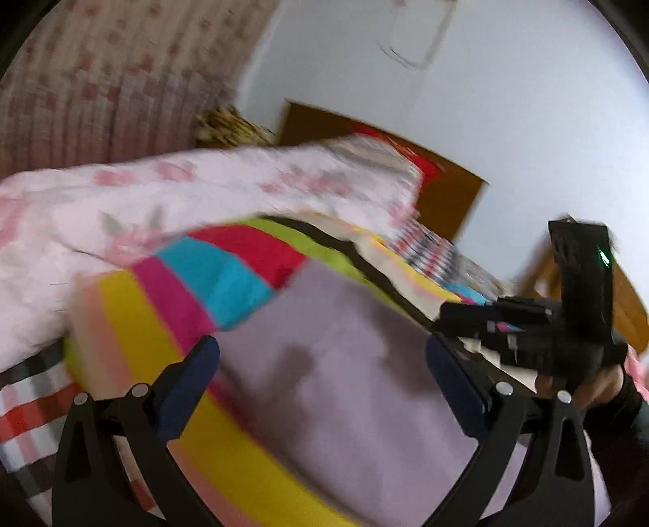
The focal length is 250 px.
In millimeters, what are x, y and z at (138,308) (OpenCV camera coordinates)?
(-164, 37, 178)

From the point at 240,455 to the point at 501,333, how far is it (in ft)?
0.602

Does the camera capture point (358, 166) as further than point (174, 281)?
Yes

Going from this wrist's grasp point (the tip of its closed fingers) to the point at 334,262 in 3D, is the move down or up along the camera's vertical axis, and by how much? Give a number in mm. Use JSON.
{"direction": "up", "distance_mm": 39}

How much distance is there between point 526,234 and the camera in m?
1.161

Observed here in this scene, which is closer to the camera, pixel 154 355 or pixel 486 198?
pixel 154 355

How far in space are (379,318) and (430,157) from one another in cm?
141.4

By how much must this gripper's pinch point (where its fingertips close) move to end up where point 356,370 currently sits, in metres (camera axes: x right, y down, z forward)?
(0.026, 0.042, 0.042)

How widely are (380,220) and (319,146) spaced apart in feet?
2.009

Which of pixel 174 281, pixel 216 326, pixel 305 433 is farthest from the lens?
pixel 174 281

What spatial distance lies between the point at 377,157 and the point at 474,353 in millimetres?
1066

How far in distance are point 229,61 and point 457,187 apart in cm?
179.5

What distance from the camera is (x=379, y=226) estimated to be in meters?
0.880

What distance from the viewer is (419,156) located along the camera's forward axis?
1.241m

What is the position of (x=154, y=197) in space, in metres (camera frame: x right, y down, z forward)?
(-0.310, -0.129, 0.376)

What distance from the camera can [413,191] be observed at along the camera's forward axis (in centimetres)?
105.6

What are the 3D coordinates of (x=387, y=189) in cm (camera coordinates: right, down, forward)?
(28.2, -32.8, 101.0)

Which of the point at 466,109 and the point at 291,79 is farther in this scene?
the point at 291,79

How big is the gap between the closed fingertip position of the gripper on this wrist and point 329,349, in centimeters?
5.5

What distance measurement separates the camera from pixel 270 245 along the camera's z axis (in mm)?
281

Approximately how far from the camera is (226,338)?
170 millimetres

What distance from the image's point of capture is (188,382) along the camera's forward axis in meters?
0.074

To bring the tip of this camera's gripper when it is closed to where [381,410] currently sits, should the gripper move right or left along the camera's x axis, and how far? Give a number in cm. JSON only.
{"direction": "right", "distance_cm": 4.2}

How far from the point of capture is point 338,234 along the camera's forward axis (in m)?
0.357

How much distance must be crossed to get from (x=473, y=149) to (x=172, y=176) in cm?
151.9

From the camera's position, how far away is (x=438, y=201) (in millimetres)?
1358

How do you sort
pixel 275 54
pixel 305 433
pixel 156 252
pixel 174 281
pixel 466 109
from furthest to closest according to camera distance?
pixel 275 54
pixel 466 109
pixel 156 252
pixel 174 281
pixel 305 433
